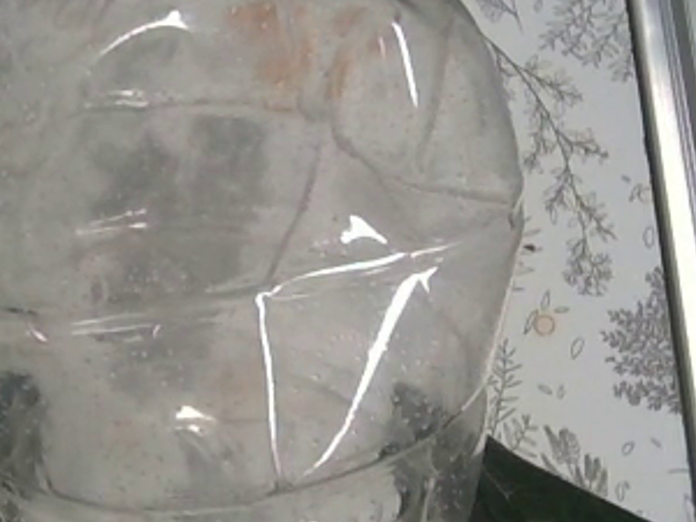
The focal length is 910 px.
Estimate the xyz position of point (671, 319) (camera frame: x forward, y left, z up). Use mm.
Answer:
(359, -119, -22)

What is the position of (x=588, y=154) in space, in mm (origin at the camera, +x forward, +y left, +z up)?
(377, -93, 42)

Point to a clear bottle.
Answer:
[205, 309]

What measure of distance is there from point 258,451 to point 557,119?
33.2 cm

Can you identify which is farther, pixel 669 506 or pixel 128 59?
pixel 669 506

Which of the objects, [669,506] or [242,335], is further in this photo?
[669,506]

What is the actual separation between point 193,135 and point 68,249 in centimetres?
1.3

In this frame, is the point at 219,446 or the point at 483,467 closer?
the point at 219,446

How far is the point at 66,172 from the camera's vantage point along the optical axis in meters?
0.070

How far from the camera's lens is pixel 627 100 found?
381 millimetres

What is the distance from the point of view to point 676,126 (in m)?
0.377

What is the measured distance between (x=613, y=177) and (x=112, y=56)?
328mm

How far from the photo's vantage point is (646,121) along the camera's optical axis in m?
0.379

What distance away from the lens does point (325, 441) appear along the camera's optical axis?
0.073 meters

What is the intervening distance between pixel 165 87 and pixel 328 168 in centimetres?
1.4

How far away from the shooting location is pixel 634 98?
15.00 inches

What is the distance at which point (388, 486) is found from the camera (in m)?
0.077

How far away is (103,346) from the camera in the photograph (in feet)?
0.227
